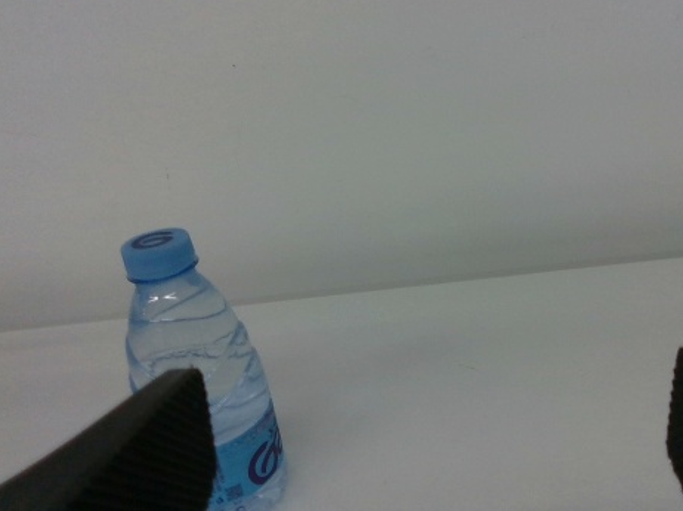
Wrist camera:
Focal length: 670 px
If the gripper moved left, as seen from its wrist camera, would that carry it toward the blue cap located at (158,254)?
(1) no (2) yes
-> 2
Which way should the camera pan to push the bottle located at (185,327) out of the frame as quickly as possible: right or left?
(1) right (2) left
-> 1
